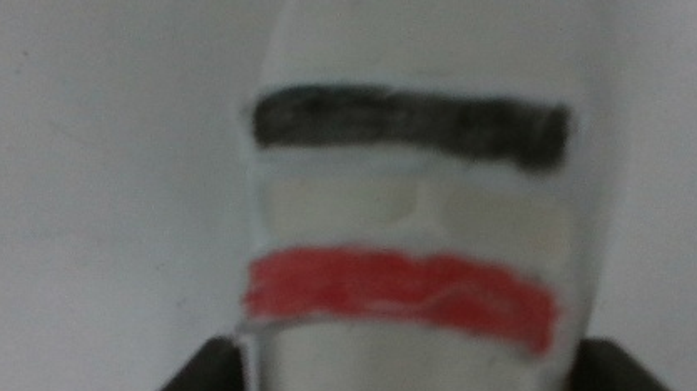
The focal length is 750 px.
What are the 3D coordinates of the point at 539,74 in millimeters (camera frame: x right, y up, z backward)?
(23, 15, -93)

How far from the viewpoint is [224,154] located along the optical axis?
0.13 meters

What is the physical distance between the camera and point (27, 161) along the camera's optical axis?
140 millimetres

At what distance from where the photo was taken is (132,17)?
0.13 meters

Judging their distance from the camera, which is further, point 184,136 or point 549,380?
point 184,136

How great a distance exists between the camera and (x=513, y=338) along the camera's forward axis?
0.09m

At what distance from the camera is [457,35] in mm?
92

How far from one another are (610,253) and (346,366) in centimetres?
5.5

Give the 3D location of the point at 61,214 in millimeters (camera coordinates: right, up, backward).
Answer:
(-53, -4, -140)

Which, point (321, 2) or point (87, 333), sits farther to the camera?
point (87, 333)

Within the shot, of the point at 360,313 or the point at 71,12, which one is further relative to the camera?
the point at 71,12

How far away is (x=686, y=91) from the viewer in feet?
0.36

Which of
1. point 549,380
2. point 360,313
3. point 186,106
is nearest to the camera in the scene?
point 360,313

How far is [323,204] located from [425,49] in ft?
0.07

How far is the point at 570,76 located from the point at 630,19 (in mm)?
17

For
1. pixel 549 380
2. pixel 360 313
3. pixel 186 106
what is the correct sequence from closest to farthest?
1. pixel 360 313
2. pixel 549 380
3. pixel 186 106

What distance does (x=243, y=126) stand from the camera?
0.13 meters

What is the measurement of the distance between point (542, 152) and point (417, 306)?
23 mm

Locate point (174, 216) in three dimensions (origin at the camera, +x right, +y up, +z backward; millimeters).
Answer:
(-31, -4, -135)

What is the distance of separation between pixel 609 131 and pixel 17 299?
11.2cm

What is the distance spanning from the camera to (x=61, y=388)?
0.15 metres

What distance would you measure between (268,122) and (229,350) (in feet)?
0.13

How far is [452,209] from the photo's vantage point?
8.6cm
